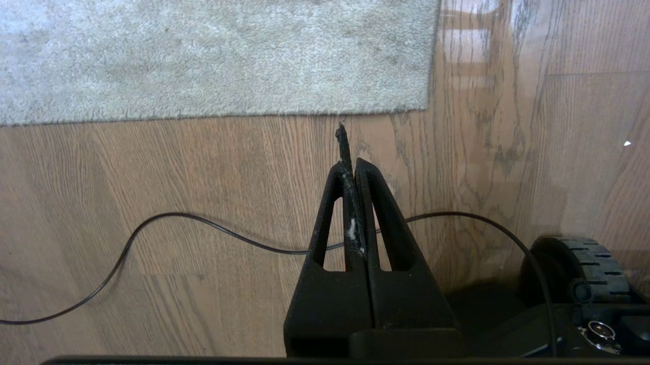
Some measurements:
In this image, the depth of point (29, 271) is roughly 60.9 cm.
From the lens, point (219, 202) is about 52.8 cm away.
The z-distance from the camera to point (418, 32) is 39.8 cm.
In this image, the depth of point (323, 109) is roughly 43.4 cm.
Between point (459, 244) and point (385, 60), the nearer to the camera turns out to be point (385, 60).
